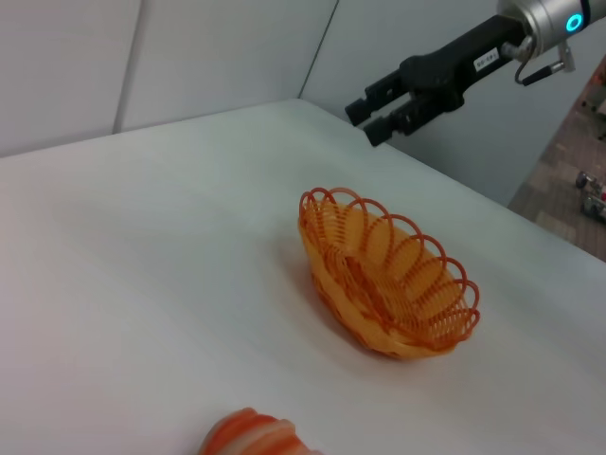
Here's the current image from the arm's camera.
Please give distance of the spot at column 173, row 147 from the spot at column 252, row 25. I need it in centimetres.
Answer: 19.0 centimetres
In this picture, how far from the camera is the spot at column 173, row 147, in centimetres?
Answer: 54.8 centimetres
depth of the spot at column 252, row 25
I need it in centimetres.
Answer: 64.5 centimetres
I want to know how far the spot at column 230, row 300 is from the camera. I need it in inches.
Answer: 15.2 inches
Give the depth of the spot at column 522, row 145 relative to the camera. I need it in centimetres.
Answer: 80.5 centimetres
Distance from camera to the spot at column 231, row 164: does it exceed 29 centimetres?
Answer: yes
